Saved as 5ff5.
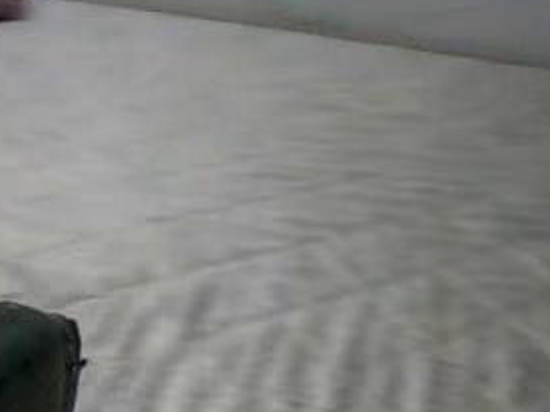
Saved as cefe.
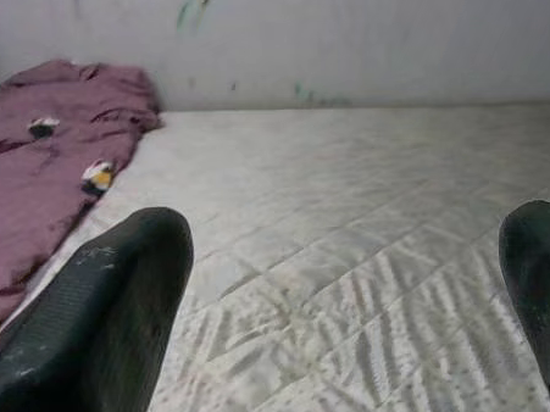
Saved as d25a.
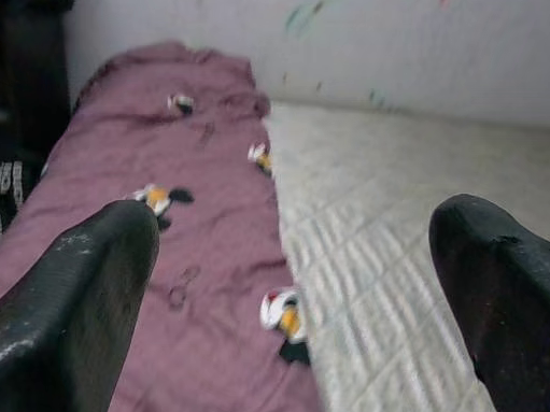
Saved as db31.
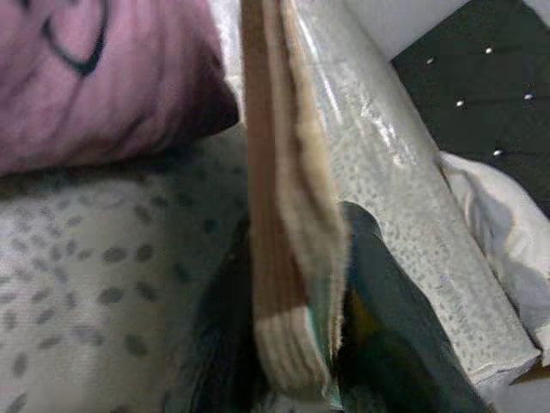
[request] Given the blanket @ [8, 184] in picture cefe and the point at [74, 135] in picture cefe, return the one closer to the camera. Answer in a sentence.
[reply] Between the blanket @ [8, 184] in picture cefe and the point at [74, 135] in picture cefe, the lens is nearest to the blanket @ [8, 184] in picture cefe.
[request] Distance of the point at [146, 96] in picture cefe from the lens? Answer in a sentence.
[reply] The estimated depth of the point at [146, 96] in picture cefe from the camera is 53.6 inches.
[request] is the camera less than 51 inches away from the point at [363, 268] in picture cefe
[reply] yes
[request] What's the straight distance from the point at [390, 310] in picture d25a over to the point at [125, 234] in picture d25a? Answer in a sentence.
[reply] The 3D distance between the point at [390, 310] in picture d25a and the point at [125, 234] in picture d25a comes to 24.4 inches.
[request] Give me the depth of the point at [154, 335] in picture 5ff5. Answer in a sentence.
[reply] The distance between the lens and the point at [154, 335] in picture 5ff5 is 27.5 inches.
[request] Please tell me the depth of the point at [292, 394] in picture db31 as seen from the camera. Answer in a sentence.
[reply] The camera sees the point at [292, 394] in picture db31 at a depth of 2.4 inches.
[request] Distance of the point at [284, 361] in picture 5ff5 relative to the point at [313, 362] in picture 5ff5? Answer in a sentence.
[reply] The point at [313, 362] in picture 5ff5 and the point at [284, 361] in picture 5ff5 are 1.0 inches apart.
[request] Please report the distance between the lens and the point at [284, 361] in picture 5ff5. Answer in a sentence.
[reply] The distance between the lens and the point at [284, 361] in picture 5ff5 is 26.9 inches.
